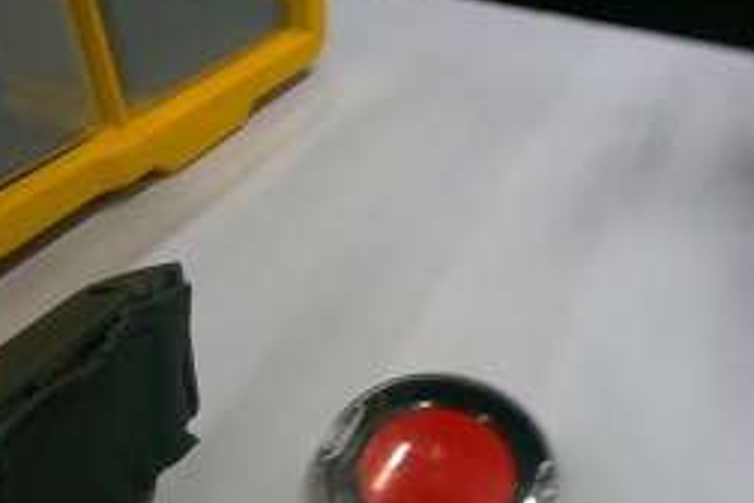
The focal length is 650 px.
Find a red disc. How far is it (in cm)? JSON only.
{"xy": [435, 474], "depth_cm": 16.5}
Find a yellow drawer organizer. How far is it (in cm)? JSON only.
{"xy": [58, 43], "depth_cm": 21.7}
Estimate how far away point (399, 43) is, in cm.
39.9
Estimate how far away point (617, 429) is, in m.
0.191
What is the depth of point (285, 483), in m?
0.169
